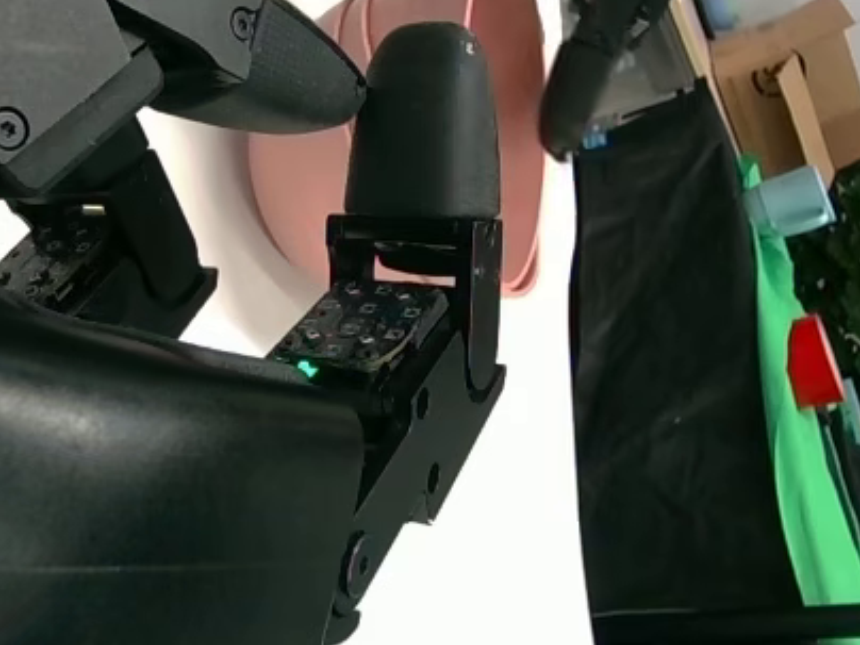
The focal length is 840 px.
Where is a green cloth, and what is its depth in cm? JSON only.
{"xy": [831, 565], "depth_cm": 77.2}
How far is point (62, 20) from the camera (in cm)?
8.1
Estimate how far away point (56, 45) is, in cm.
8.1
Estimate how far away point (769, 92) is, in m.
1.880
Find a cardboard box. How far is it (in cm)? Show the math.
Location: (788, 86)
Edge pixels: (771, 21), (833, 178)
Size in the image = sqrt((833 - 771)^2 + (178 - 21)^2) = 169 px
Physical size: about 39.3 cm
Depth = focal length * physical size / size in the image = 840 * 39.3 / 169 = 195.3 cm
